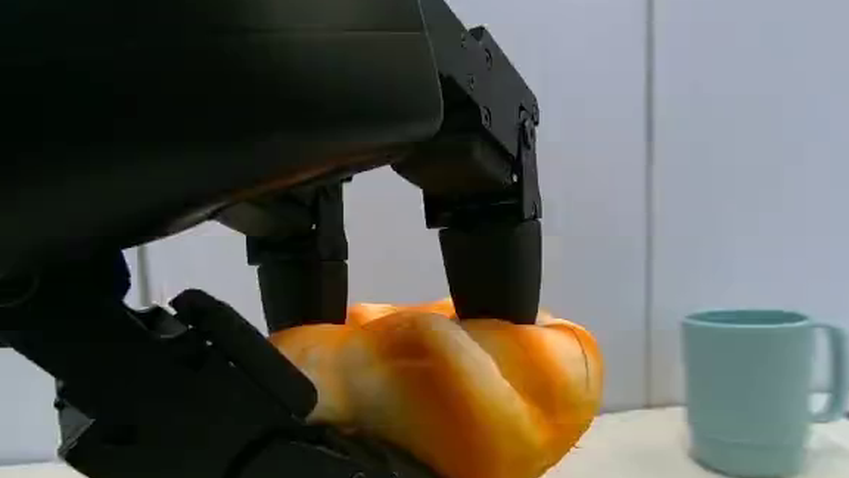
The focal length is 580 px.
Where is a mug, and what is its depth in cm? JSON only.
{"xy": [753, 390], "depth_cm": 31.9}
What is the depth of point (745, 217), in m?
0.430
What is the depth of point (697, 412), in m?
0.345
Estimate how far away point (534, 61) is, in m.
0.396
